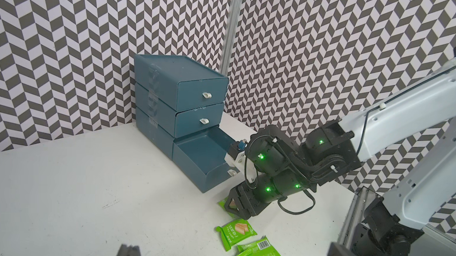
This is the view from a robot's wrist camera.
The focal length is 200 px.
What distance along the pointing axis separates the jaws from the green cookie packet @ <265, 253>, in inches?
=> 7.9 inches
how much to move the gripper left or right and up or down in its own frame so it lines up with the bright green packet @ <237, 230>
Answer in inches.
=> 1.3 inches to the right / 10.9 inches down
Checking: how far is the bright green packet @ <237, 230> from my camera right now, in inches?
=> 17.1 inches
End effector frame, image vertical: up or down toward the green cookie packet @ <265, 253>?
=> down
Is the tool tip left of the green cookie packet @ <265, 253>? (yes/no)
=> yes
